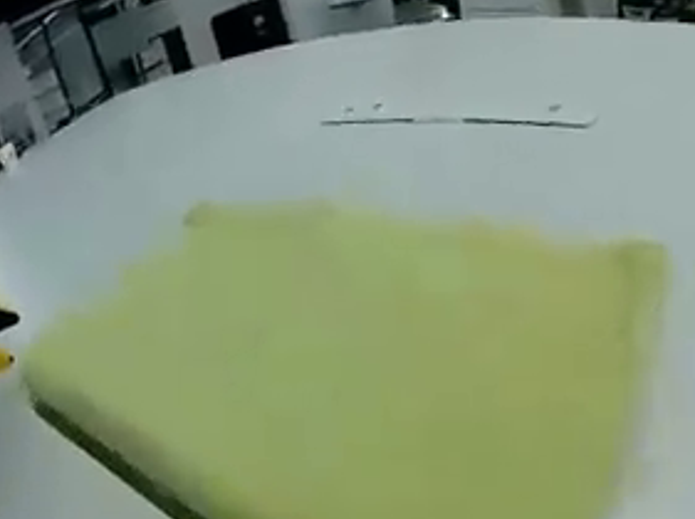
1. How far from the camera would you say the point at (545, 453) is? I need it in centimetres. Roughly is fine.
Its depth is about 17 centimeters.
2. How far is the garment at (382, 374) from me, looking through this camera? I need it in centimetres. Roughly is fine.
I'd estimate 23 centimeters.
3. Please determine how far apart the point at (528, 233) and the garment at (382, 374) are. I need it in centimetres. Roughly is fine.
The distance is about 13 centimeters.
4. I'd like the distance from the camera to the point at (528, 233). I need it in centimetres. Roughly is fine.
The camera is 29 centimeters from the point at (528, 233).
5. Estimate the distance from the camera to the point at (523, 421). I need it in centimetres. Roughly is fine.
Around 18 centimeters.
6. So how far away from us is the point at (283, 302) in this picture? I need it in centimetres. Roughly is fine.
I'd estimate 30 centimeters.
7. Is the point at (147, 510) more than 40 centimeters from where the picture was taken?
No.
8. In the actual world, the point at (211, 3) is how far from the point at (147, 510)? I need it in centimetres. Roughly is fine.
It comes to 319 centimeters.
